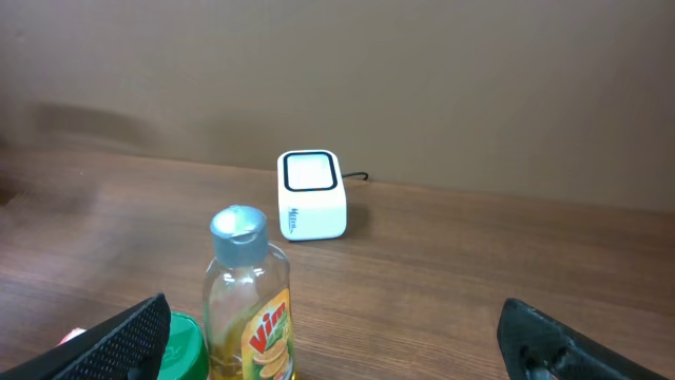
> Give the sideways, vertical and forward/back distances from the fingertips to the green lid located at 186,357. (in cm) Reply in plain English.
Measured from the fingertips in the gripper frame, the green lid located at 186,357 lies 8.9 cm to the left, 10.6 cm down and 7.1 cm forward.
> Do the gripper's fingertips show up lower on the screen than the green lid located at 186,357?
No.
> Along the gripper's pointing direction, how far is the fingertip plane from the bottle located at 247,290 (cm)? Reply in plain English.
The forward offset of the bottle located at 247,290 from the gripper's fingertips along the tool axis is 8.4 cm.
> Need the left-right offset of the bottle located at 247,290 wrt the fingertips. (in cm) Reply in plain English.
Compared with the fingertips, the bottle located at 247,290 sits off to the side by 5.1 cm to the left.
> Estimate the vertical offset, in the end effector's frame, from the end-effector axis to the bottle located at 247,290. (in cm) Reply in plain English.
In gripper coordinates, the vertical correction needed to align with the bottle located at 247,290 is 6.5 cm down.
